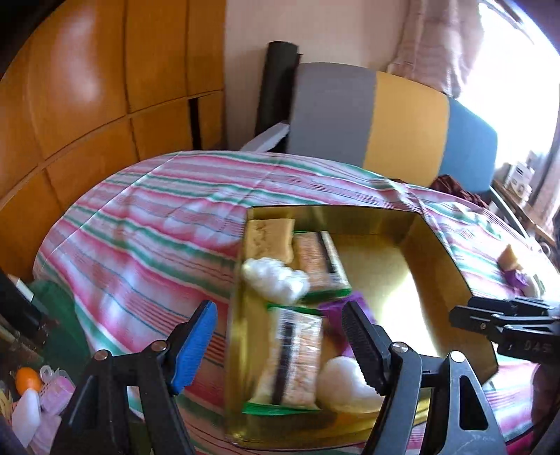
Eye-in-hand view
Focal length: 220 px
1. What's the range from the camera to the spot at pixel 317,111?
84.2 centimeters, roughly.
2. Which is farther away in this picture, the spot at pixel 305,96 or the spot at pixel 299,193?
The spot at pixel 305,96 is further away.
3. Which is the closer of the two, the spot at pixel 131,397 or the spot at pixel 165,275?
I'd say the spot at pixel 131,397.
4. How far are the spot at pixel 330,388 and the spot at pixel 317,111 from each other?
I get 102.2 centimeters.
